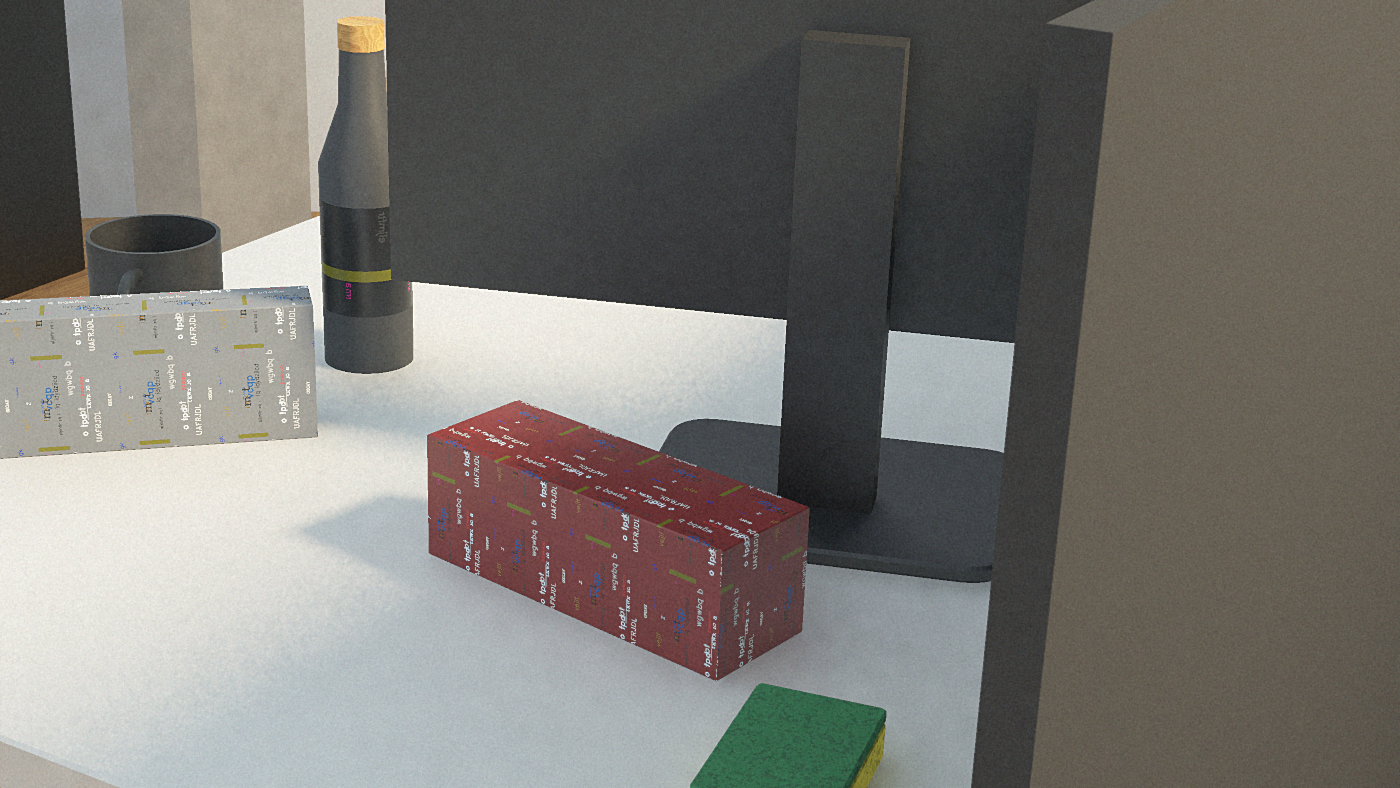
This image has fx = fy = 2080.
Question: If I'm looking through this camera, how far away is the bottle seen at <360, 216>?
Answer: Looking through the camera, the bottle seen at <360, 216> is about 1.35 meters away.

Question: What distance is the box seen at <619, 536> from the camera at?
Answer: From the viewpoint of this photo, the box seen at <619, 536> is 1.04 meters away.

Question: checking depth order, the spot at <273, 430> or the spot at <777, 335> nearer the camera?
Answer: Of the spot at <273, 430> and the spot at <777, 335>, the lower depth value goes to the spot at <273, 430>.

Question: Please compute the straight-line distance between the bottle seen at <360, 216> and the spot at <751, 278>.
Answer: The actual distance between the bottle seen at <360, 216> and the spot at <751, 278> is close to 0.30 meters.

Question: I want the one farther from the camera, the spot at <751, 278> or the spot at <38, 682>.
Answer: Measured from the camera, the farther of the spot at <751, 278> and the spot at <38, 682> is the spot at <751, 278>.

